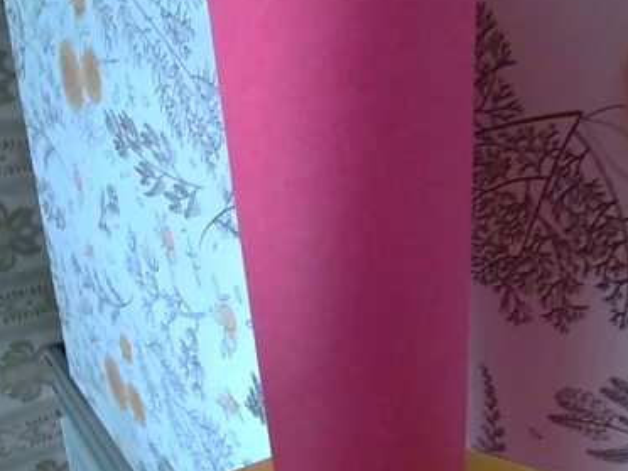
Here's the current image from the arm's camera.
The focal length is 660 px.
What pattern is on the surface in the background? Plants and flowers
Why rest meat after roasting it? Resting lets the juices settle so the meat stays moist when it is cut.
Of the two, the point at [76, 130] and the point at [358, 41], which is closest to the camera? The point at [358, 41]
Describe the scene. A plain, bright pink upright shape fills the middle of the view. Behind it are pale surfaces printed with branches, leaves and orange details, brightly lit on the left and pinkish on the right. A strip with a different, darker pattern runs down the left edge.
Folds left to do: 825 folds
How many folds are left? 825 folds
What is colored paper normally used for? It is normally used for crafts, drawing and decoration.
